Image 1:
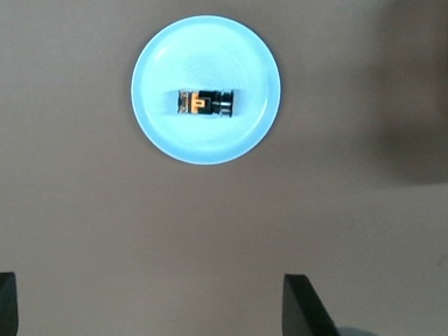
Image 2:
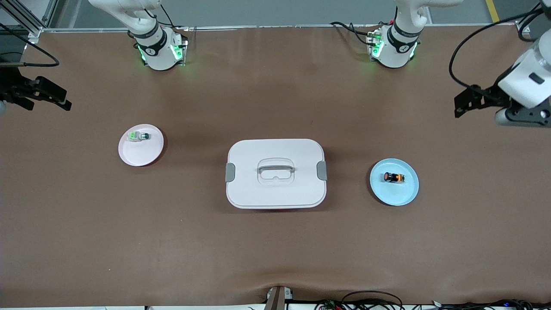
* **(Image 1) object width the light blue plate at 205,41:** 18.7cm.
